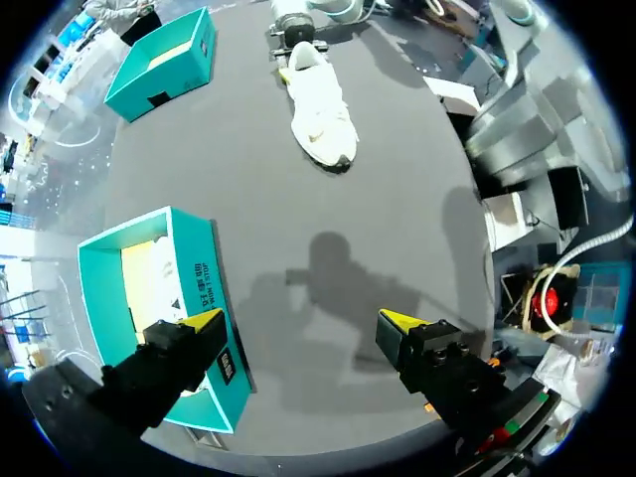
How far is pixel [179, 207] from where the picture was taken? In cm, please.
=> Roughly 38.2 cm.
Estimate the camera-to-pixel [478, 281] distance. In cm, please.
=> Roughly 37.1 cm.
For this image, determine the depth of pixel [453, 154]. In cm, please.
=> Roughly 39.9 cm.
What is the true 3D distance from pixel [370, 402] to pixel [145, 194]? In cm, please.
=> Roughly 71.1 cm.
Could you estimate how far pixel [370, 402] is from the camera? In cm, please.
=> Roughly 34.8 cm.
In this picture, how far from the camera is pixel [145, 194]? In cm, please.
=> Roughly 38.4 cm.
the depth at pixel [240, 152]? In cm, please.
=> Roughly 39.3 cm.
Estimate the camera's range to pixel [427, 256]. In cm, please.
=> Roughly 37.7 cm.
